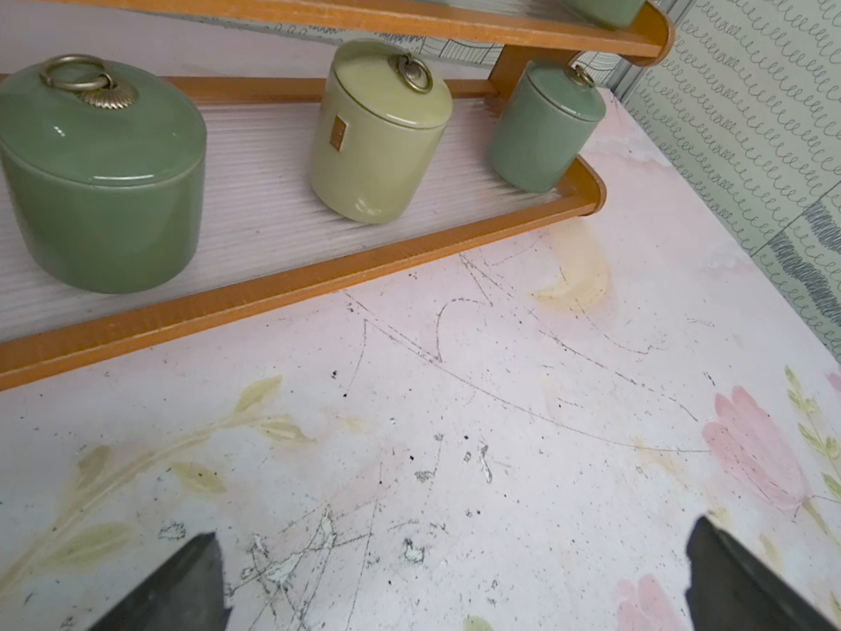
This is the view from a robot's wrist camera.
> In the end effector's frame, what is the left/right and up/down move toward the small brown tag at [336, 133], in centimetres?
7.5 centimetres left, 3.3 centimetres up.
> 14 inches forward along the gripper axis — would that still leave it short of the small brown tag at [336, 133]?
No.
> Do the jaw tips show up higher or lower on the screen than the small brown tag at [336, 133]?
Lower.
